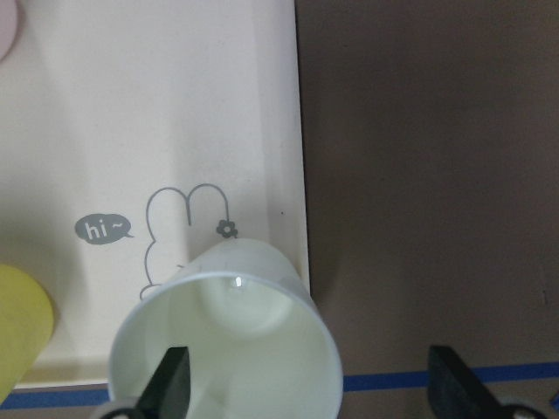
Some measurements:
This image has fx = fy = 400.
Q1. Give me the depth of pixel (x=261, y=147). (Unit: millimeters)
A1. It's roughly 200 mm from the lens.

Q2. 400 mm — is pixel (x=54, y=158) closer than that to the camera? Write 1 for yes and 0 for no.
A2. 1

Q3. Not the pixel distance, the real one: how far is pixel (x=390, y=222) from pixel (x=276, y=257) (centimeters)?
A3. Roughly 6.4 cm.

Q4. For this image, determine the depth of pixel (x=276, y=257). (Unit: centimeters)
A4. 19.2 cm, roughly.

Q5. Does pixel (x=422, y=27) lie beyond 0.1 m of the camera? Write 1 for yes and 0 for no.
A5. 1

